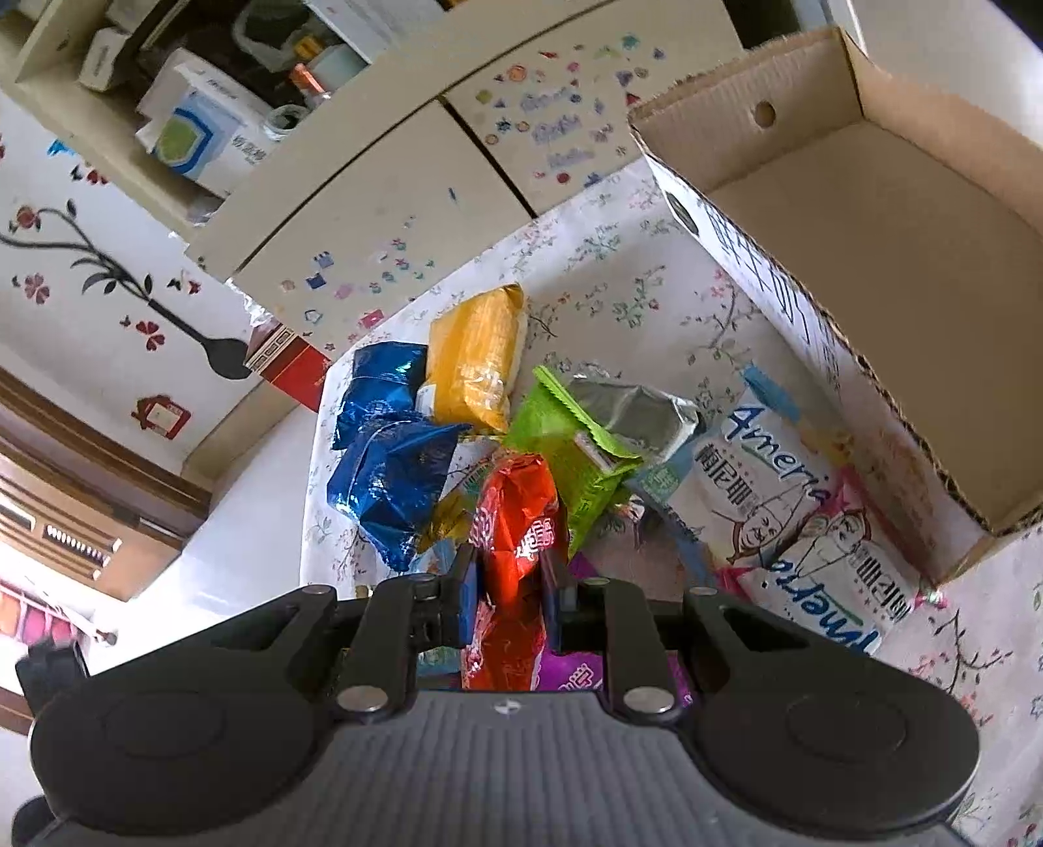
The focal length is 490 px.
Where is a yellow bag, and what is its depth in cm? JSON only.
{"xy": [476, 342], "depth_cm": 28.9}
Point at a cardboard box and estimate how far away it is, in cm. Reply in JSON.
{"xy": [878, 213], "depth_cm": 19.5}
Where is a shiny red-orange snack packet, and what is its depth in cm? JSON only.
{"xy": [515, 524], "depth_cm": 12.2}
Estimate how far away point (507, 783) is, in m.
0.04
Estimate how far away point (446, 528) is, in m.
0.24
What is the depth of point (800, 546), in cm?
13.9
